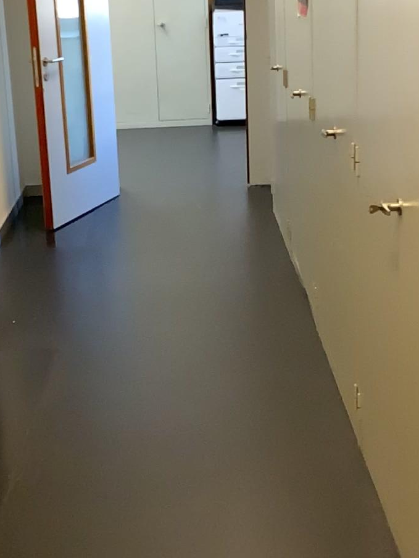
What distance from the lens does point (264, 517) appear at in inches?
114

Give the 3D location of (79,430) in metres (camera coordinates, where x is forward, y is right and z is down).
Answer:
(3.45, -0.45, 0.52)

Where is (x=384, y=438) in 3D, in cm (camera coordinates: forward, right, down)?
(266, 46, 42)

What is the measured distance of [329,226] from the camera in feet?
11.7

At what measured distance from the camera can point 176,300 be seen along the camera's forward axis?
15.3 feet

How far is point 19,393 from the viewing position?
3747mm

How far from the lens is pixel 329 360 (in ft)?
12.2

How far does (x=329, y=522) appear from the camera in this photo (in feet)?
9.40

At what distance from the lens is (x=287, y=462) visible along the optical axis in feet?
10.5

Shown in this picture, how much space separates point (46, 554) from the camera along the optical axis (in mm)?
2764

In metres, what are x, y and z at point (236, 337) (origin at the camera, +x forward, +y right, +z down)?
(4.22, 0.11, 0.25)

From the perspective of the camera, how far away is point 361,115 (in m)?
2.82
